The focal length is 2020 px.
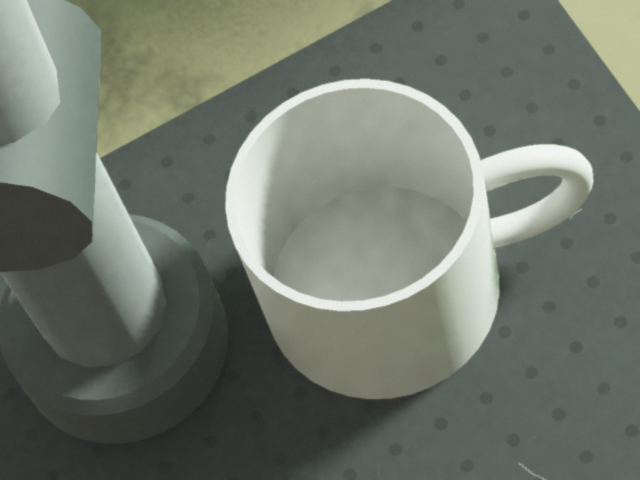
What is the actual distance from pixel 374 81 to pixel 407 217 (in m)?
0.073

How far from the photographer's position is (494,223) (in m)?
0.691

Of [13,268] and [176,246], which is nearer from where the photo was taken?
[13,268]

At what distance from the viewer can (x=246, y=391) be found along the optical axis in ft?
2.305

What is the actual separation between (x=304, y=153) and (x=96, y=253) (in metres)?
0.104

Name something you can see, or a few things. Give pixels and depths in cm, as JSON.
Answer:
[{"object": "mug", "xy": [377, 229], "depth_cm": 71.8}]

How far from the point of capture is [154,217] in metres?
0.738

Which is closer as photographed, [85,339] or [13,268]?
[13,268]

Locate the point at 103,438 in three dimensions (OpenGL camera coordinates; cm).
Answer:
(-7.4, -6.8, -69.3)

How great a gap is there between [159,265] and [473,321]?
0.356 feet

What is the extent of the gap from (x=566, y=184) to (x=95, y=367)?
16.9cm

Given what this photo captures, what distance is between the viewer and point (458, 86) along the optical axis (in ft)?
2.440

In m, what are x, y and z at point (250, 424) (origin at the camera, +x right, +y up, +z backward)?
(-0.024, -0.064, -0.697)

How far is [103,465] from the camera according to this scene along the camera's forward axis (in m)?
0.698

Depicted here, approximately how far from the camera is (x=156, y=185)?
2.441 ft

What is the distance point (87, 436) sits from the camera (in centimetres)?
69.5

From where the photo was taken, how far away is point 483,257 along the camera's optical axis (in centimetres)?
65.8

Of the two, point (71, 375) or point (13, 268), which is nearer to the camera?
point (13, 268)
